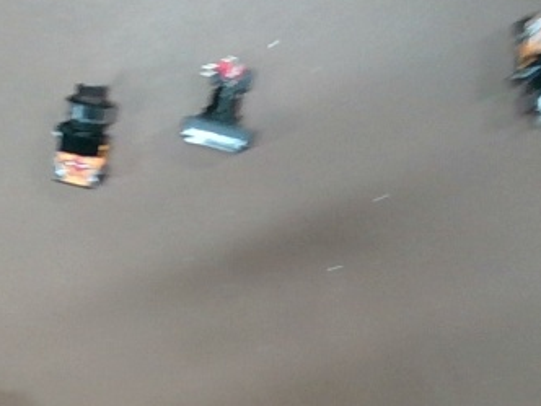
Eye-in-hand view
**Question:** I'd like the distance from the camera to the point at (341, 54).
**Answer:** 492 mm.

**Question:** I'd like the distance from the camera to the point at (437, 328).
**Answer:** 543 mm.

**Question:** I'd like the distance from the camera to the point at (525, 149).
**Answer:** 512 mm.

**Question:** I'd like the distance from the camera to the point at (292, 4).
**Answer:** 483 mm.

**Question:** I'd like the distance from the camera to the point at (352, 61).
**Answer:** 493 mm.

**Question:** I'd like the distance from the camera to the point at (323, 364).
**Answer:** 549 mm.

